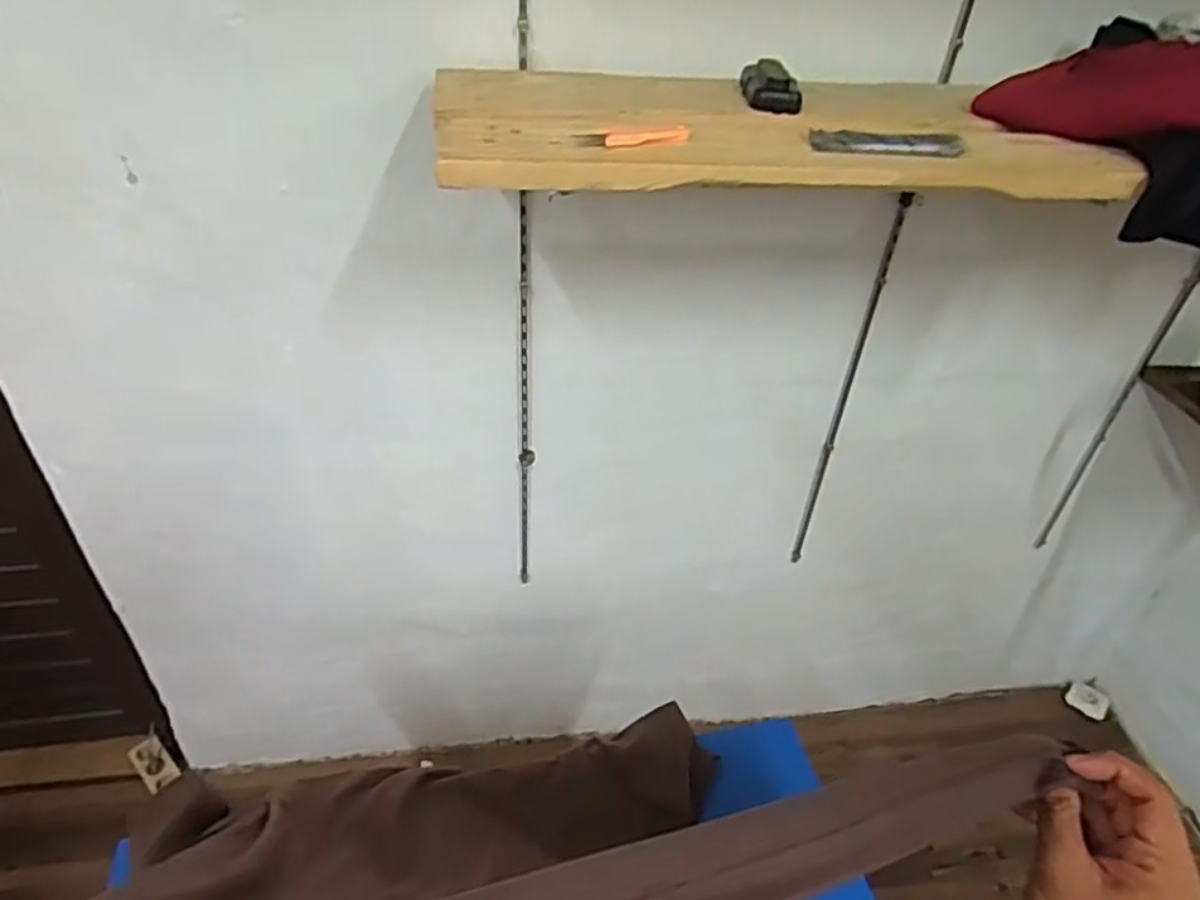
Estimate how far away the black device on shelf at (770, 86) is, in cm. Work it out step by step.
Endpoints: (739, 85), (799, 85)
True size ≈ 6.1 cm
Apparent size = 799 - 739 = 60 px
Focal length ≈ 770 px
Depth = focal length * true size / apparent size = 770 * 6.1 / 60 = 78.3 cm
